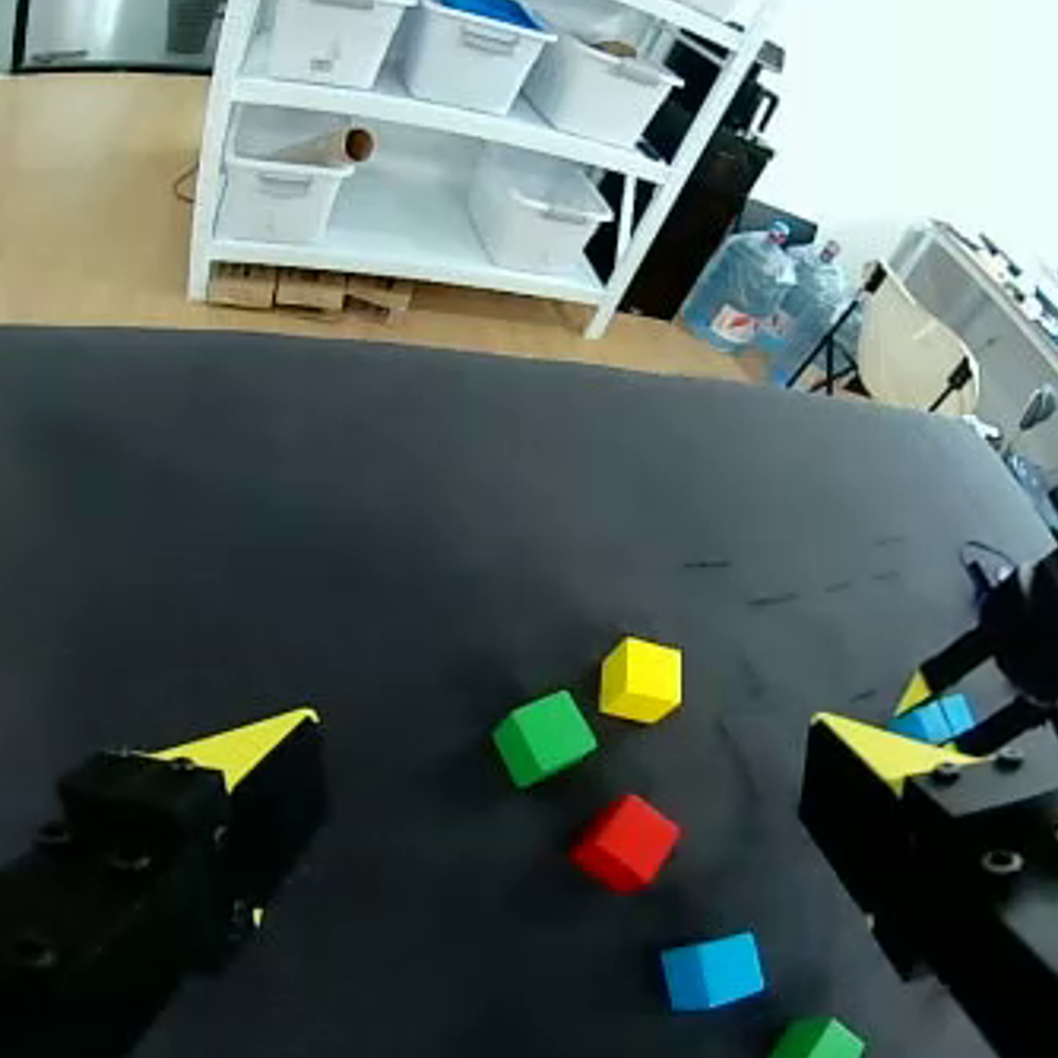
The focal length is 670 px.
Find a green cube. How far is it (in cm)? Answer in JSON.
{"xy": [543, 736], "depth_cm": 26.5}
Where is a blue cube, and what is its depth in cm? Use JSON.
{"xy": [711, 974], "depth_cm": 21.5}
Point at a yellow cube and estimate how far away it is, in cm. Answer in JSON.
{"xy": [641, 673], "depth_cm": 30.7}
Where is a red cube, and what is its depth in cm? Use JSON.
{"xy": [628, 844], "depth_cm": 24.6}
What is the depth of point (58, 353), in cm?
31.0
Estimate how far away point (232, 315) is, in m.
1.41
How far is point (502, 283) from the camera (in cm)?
166.4
